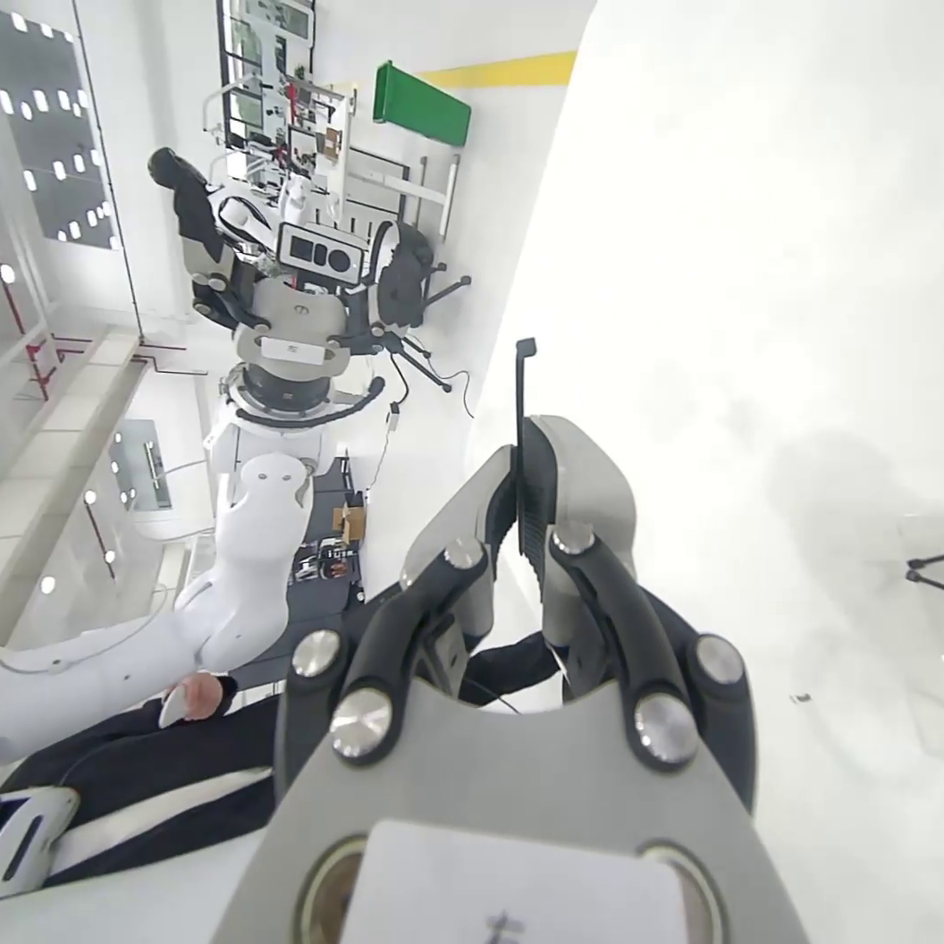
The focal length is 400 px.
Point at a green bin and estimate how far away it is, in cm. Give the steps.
Position in the image: (408, 103)
Edge pixels: (375, 89), (470, 118)
Span in the image = sqrt((470 - 375)**2 + (118 - 89)**2) = 99 px
True span ~ 48.0 cm
Distance from the camera = focal length * true span / span in the image = 400 * 48.0 / 99 = 193.9 cm
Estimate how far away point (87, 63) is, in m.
4.084
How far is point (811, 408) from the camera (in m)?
0.222
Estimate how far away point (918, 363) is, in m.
0.185
